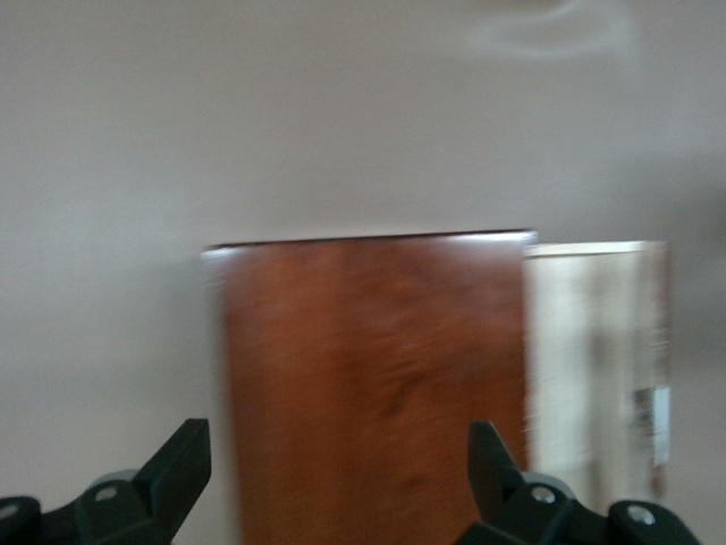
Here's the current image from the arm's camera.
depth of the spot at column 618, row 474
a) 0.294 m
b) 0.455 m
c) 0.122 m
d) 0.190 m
b
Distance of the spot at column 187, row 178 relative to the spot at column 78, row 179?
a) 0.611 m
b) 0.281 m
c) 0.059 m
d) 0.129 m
d
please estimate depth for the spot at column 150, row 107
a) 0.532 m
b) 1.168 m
a
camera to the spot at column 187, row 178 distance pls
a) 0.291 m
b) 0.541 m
b
